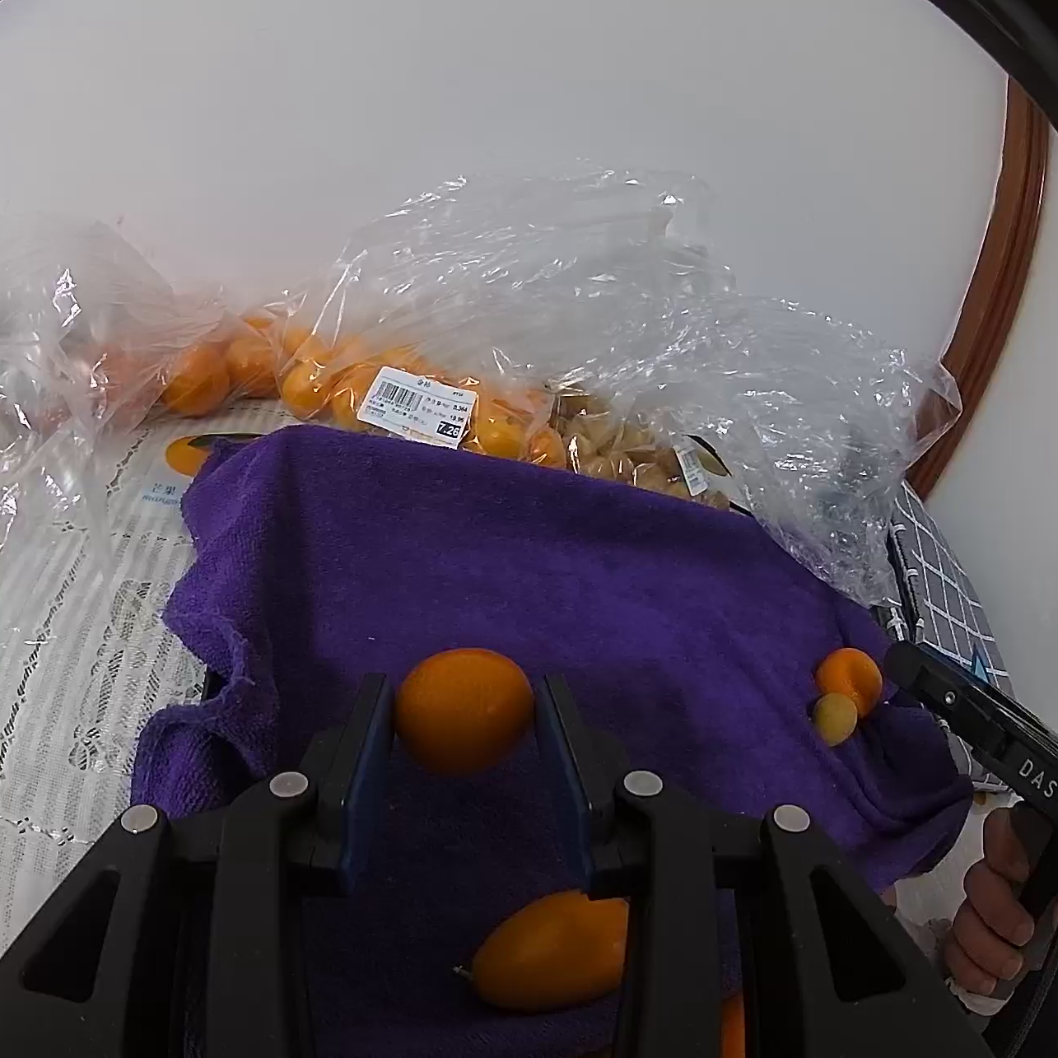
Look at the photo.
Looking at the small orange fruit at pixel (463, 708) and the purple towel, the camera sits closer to the small orange fruit.
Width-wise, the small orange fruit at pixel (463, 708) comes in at 3.2 centimetres.
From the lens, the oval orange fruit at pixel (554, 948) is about 8.5 centimetres away.
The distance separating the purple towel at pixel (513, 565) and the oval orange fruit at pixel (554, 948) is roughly 15.6 centimetres.
